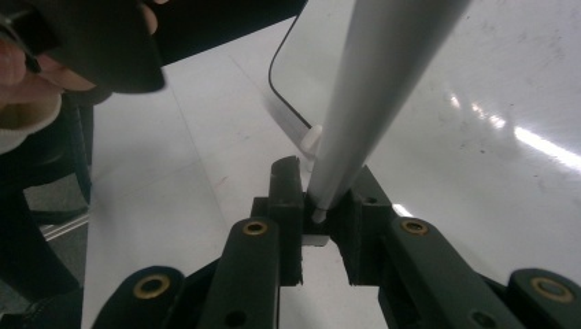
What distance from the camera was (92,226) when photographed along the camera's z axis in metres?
0.254

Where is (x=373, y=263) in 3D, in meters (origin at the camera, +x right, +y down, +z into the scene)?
(0.021, 0.026, 0.077)

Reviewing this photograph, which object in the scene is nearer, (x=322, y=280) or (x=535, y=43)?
(x=535, y=43)

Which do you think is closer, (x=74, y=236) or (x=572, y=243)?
(x=572, y=243)

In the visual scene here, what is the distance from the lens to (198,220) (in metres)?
0.235

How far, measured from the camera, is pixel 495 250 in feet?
0.421

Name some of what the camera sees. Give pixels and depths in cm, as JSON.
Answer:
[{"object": "white marker", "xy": [382, 82], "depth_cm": 4.1}]

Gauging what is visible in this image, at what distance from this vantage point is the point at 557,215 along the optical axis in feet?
0.382

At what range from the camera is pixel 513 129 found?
0.135m

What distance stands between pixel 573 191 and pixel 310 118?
163 millimetres

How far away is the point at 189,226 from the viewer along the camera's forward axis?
232 mm

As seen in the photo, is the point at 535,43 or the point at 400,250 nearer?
the point at 400,250

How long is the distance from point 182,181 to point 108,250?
0.257 ft

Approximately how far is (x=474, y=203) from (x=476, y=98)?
0.054 meters

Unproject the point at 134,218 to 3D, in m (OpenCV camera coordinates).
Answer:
(-0.131, 0.046, 0.251)

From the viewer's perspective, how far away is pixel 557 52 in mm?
129

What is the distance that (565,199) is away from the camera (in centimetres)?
11.6

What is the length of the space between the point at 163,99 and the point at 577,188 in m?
0.399
